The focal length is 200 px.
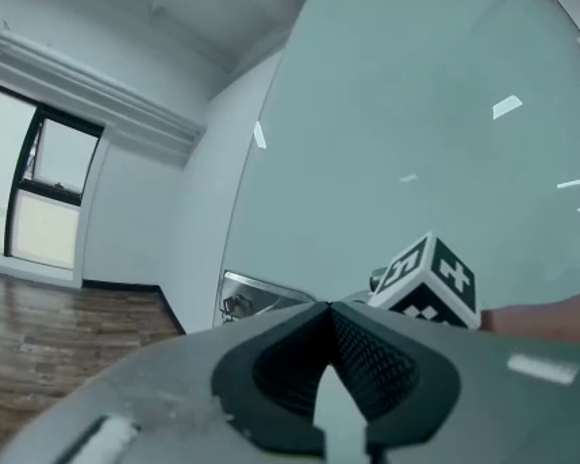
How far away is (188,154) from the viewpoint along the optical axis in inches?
84.17

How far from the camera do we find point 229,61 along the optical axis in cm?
205.5

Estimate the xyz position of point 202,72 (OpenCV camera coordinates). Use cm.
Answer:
(-112.1, -183.4, 192.7)

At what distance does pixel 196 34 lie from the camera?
1.694m

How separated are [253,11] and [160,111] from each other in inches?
54.33

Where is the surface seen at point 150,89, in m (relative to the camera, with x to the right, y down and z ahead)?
(-1.500, -1.378, 1.627)

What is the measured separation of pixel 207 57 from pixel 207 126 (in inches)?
40.41

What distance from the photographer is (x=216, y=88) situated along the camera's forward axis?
82.84 inches

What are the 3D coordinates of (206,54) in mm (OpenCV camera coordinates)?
(-1111, -2083, 1876)

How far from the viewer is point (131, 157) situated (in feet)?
5.931

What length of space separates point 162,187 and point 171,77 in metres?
1.212

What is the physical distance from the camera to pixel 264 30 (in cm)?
159.0

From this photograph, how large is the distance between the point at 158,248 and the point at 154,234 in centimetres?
16.3

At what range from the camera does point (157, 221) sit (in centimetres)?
214.6

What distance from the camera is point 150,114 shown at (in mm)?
1677

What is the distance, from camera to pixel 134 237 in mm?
2005
